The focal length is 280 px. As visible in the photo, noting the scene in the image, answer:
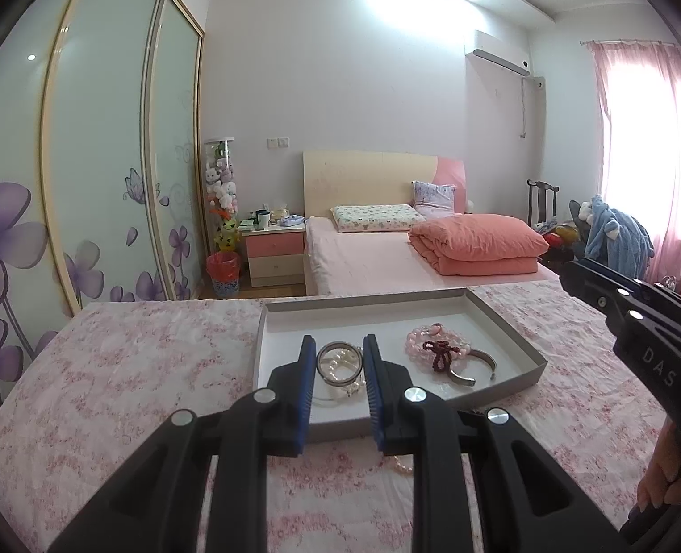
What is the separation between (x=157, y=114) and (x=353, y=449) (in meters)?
1.826

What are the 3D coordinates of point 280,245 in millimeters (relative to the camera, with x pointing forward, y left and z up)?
(1993, 446, 231)

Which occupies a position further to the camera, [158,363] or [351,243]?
[351,243]

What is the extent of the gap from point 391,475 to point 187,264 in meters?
1.999

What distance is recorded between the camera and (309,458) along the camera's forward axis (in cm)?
20.0

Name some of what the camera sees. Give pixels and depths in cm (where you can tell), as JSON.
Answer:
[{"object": "grey tray", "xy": [506, 334], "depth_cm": 32.6}, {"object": "small silver ring", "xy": [340, 362]}, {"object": "open silver cuff", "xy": [475, 370], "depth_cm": 29.3}, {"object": "flowered bedspread", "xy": [131, 365], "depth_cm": 27.7}, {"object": "dark red bead strand", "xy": [439, 354]}]

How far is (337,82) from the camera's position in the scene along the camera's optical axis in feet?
6.160

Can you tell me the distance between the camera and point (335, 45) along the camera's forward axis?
1.720 meters

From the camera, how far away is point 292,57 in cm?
171.8

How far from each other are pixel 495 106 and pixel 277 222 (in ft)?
8.217

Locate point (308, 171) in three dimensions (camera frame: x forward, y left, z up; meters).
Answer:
(2.092, 0.258, 0.845)

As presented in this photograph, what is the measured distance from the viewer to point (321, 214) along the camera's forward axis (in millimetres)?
2234

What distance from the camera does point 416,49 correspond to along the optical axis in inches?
71.11

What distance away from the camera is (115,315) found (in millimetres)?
381

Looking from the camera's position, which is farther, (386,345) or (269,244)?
(269,244)

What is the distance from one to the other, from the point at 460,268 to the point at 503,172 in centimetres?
197.0

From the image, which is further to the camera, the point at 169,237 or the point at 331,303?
the point at 169,237

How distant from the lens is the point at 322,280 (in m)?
1.280
